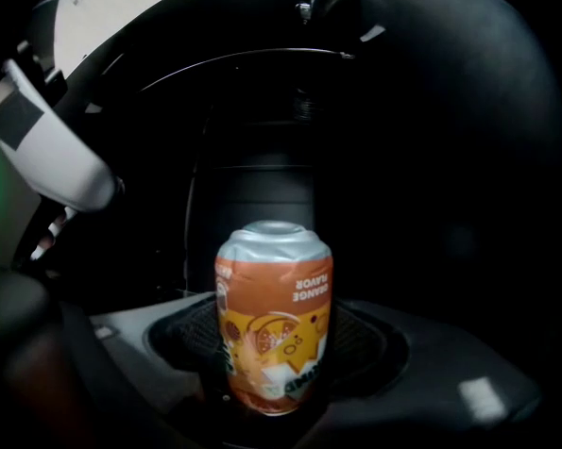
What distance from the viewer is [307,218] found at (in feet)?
0.941

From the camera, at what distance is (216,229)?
29.0 centimetres

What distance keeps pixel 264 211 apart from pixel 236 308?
0.808 feet

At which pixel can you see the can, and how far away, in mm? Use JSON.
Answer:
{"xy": [274, 319], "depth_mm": 51}

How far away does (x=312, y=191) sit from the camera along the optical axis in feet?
0.957

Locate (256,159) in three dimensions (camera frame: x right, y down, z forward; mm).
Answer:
(-55, -148, 306)

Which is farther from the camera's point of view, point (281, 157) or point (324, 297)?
point (281, 157)

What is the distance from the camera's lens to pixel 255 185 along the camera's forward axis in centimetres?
30.0

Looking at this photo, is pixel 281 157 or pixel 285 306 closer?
pixel 285 306

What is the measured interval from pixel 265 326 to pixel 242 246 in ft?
0.118

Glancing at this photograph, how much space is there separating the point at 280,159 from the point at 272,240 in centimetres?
28.6

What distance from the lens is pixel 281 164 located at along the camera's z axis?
0.990 feet

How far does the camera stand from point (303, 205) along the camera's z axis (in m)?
0.290

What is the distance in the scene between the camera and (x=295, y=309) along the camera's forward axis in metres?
0.053

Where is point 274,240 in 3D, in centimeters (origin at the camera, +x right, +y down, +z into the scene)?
(-0.3, 0.7, 6.1)

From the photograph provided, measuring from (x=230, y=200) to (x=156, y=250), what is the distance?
0.182 meters

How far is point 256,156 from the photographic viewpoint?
1.006 ft
